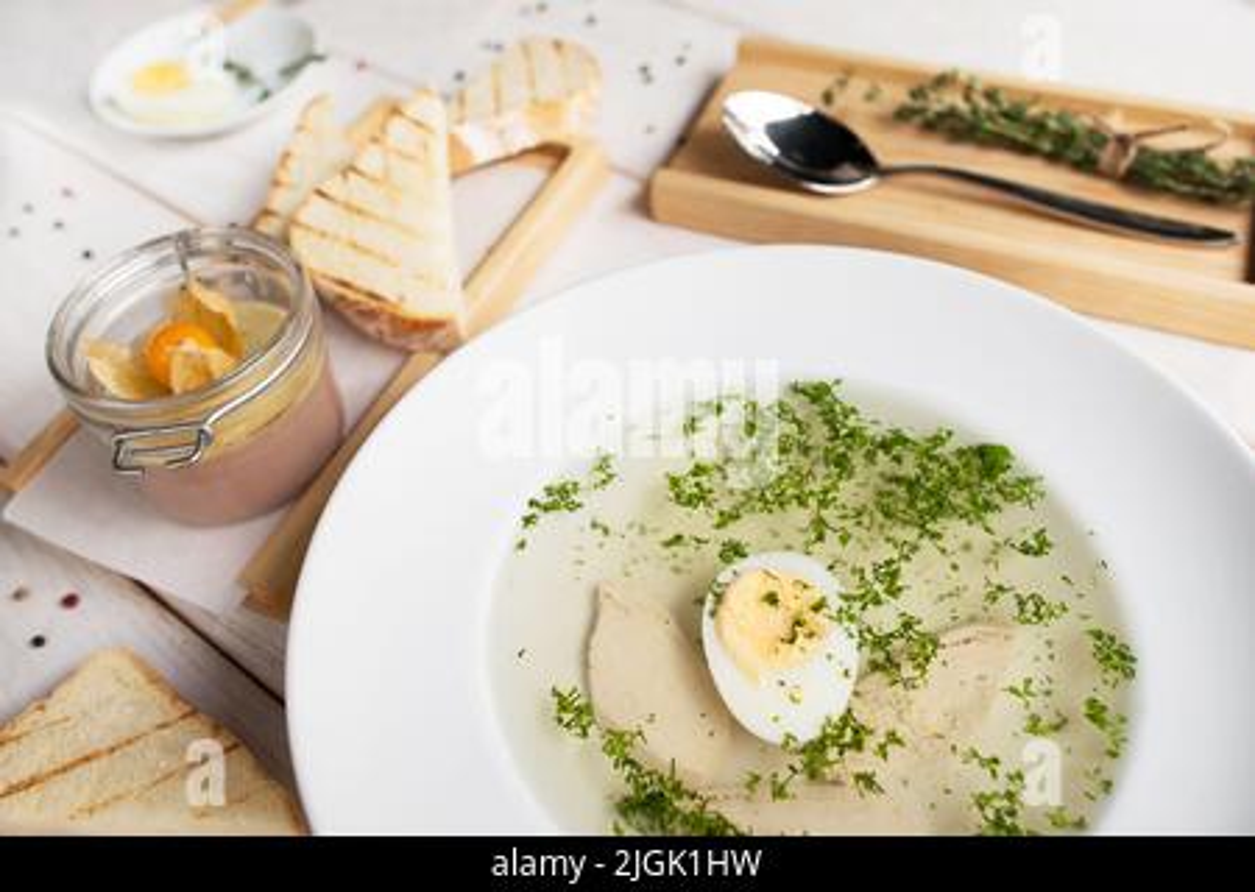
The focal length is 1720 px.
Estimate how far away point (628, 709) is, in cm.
48.7
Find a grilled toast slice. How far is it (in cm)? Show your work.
Position in the image: (389, 232)
Edge pixels: (386, 341), (400, 104)
Span in pixels = √((400 - 386)² + (341 - 104)²) = 237 px
Actual span ≈ 8.4 cm
Depth = focal length × actual span / span in pixels = 1720 × 8.4 / 237 = 61.0 cm
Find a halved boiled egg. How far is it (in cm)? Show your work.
Position in the image: (779, 645)
Edge pixels: (759, 556), (799, 740)
Span in pixels = √((799 - 759)² + (740 - 556)²) = 188 px
Actual span ≈ 5.4 cm
Depth = focal length × actual span / span in pixels = 1720 × 5.4 / 188 = 49.4 cm
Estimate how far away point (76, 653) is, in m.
0.53
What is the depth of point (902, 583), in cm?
51.2
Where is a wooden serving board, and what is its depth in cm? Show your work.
Position in the image: (486, 310)
Edge pixels: (246, 600), (598, 149)
Span in pixels = √((598 - 246)² + (600 - 149)²) = 572 px
Actual span ≈ 20.6 cm
Depth = focal length × actual span / span in pixels = 1720 × 20.6 / 572 = 61.9 cm
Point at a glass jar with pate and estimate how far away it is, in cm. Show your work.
Position in the image: (202, 372)
Edge pixels: (121, 257), (288, 497)
Span in pixels = √((288 - 121)² + (497 - 257)²) = 292 px
Actual span ≈ 9.2 cm
Depth = focal length × actual span / span in pixels = 1720 × 9.2 / 292 = 54.2 cm
